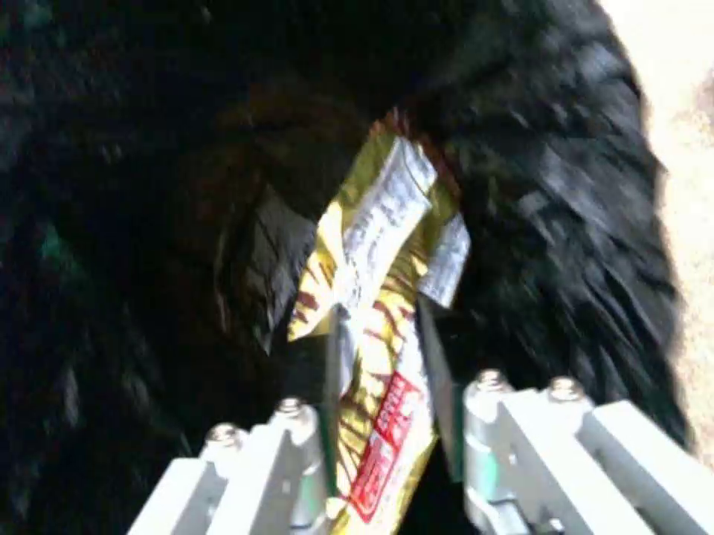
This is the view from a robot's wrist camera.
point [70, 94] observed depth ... 150 millimetres
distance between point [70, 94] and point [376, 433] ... 161 millimetres
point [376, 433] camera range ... 132 millimetres
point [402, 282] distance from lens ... 143 millimetres
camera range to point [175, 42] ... 164 millimetres
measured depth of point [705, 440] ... 264 millimetres
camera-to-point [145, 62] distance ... 162 millimetres
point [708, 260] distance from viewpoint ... 305 millimetres
